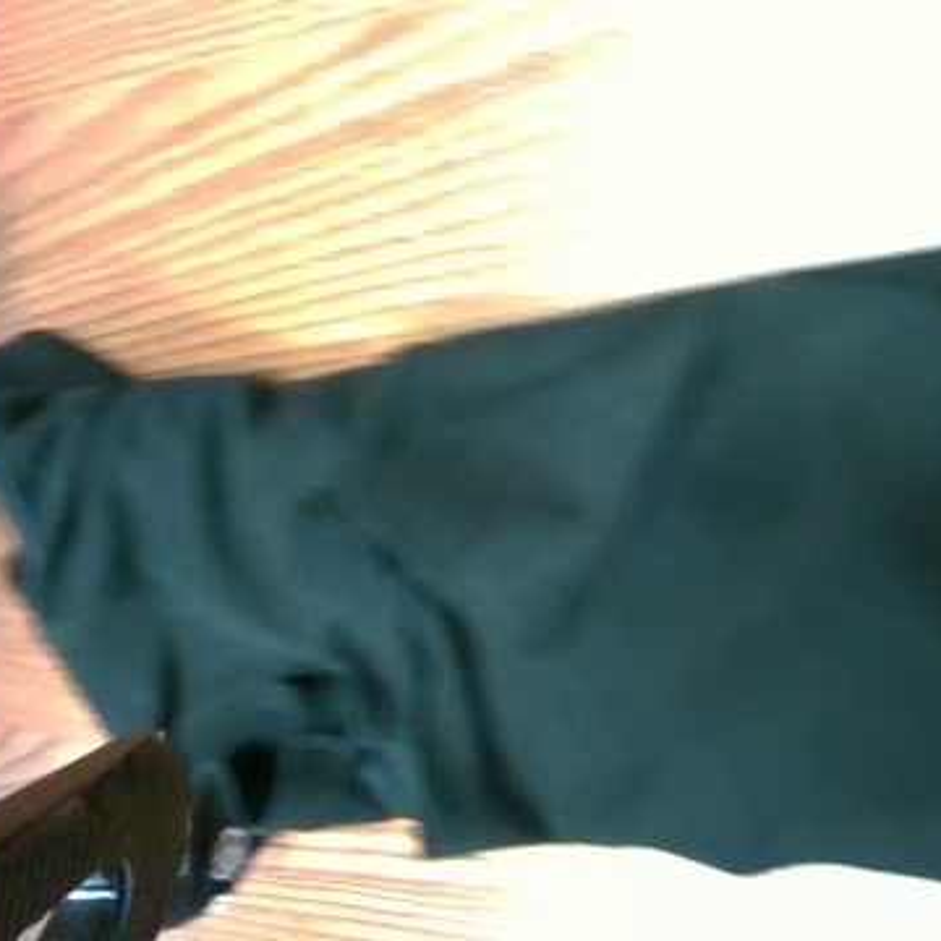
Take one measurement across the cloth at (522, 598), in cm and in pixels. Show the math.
Actual size: about 16.6 cm
Opposite edges: (497, 329), (546, 839)
Size in the image = sqrt((546 - 497)^2 + (839 - 329)^2) = 512 px
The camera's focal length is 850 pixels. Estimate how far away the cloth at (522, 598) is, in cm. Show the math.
Distance from the camera = focal length * actual size / size in the image = 850 * 16.6 / 512 = 27.6 cm
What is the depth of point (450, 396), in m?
0.273
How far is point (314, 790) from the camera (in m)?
0.274
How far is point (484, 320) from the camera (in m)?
0.274
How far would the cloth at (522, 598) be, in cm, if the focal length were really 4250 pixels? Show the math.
Distance from the camera = focal length * actual size / size in the image = 4250 * 16.6 / 512 = 137.8 cm
